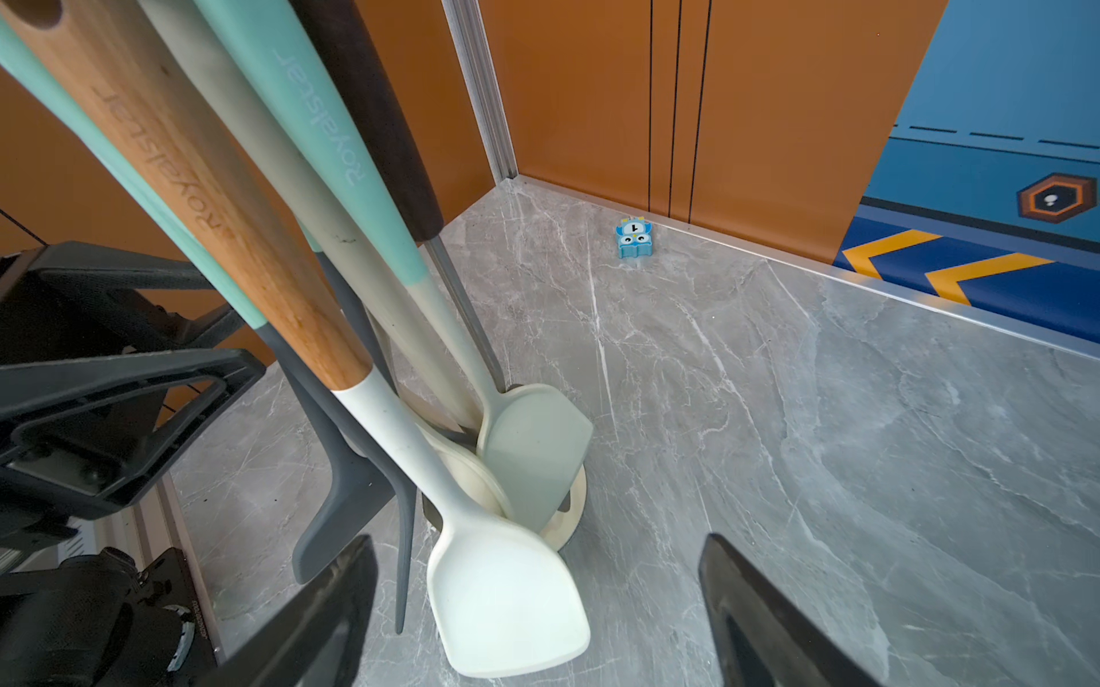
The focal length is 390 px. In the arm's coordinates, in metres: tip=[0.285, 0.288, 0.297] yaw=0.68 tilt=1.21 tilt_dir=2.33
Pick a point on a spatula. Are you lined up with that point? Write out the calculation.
Spatula: at (502, 590)
Where the gripper would land, going straight down: (615, 663)
Error right in the image ≈ -0.057 m
Error up in the image ≈ 0.026 m
Image right, in the arm's axes = (cos(yaw), sin(yaw)) = (cos(0.68), sin(0.68)) = (0.778, 0.629)
Image up, in the arm's axes = (-sin(yaw), cos(yaw)) = (-0.629, 0.778)
Move = error right · image right + error up · image up = -0.057 · (0.778, 0.629) + 0.026 · (-0.629, 0.778) = (-0.061, -0.016) m
Goal = tip + move = (0.285, 0.288) + (-0.061, -0.016) = (0.224, 0.272) m
Length of the move = √((-0.061)² + (-0.016)²) = 0.063 m
Lined up (within 0.02 m)? 0.063 ≥ 0.02, so no
